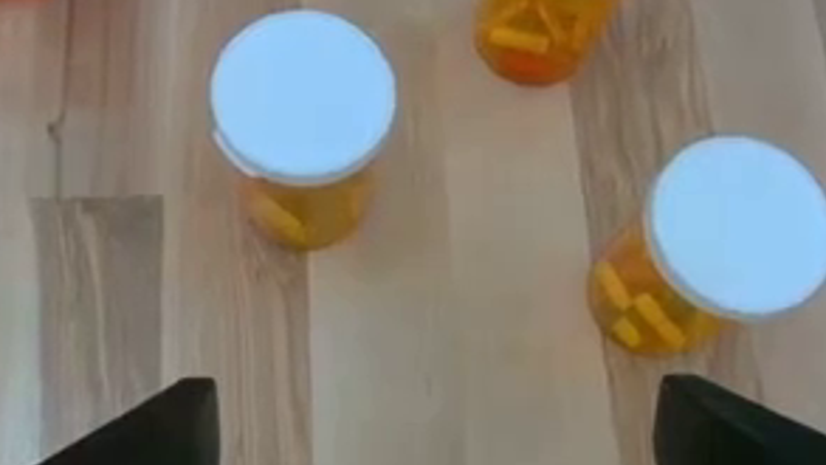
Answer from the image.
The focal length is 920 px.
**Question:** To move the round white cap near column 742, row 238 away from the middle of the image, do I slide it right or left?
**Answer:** right

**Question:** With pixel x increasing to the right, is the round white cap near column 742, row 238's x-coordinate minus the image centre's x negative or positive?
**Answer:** positive

